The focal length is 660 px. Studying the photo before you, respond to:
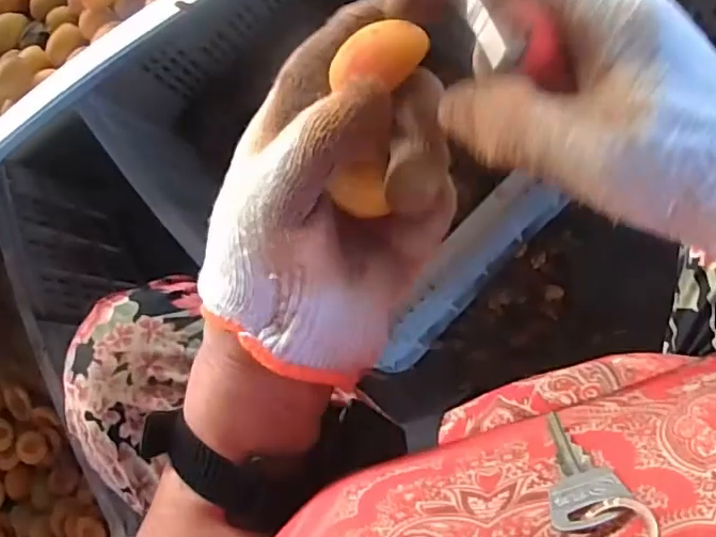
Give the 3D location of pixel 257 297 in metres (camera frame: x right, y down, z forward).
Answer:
(-0.037, 0.010, 0.236)

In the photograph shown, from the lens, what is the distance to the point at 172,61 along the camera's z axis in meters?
0.866

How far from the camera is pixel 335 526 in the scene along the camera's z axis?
21.3 cm

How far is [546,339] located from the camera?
29.20 inches

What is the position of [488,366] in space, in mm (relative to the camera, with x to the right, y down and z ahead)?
(152, 116, 752)

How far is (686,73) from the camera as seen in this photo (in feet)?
0.572

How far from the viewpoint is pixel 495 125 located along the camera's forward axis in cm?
20.0

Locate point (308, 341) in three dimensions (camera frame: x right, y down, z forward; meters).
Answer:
(-0.019, 0.027, 0.243)

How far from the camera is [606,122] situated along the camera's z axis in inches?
7.06

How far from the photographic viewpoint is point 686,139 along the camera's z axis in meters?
0.174

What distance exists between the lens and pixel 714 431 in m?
0.178

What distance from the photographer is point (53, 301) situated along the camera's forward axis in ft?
2.426
